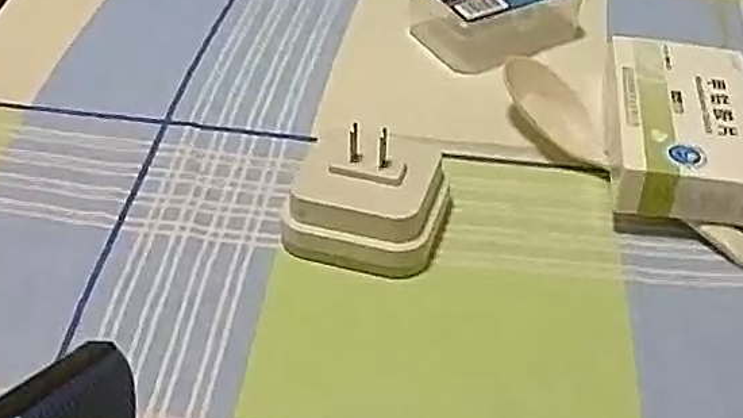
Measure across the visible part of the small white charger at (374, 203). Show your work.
True span: about 6.4 cm
Endpoints: (299, 176), (442, 229)
Span in pixels = sqrt((442 - 299)^2 + (229 - 176)^2) = 153 px
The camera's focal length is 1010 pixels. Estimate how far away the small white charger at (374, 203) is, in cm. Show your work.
Distance = focal length * true span / span in pixels = 1010 * 6.4 / 153 = 42.2 cm
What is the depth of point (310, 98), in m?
0.512
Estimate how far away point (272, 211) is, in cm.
44.1
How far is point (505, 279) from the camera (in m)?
0.417
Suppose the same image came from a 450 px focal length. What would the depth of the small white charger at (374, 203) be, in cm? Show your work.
Distance = focal length * true span / span in pixels = 450 * 6.4 / 153 = 18.8 cm
